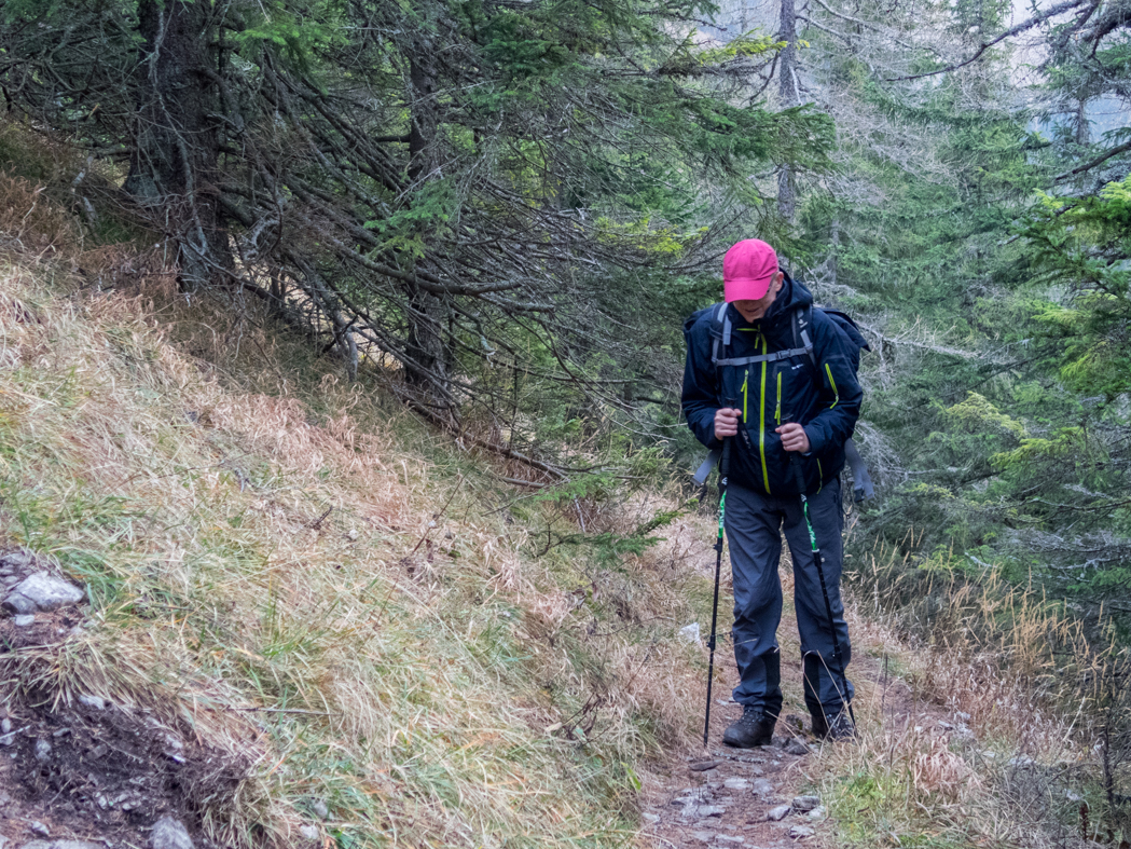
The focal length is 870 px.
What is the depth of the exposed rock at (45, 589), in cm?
282.6
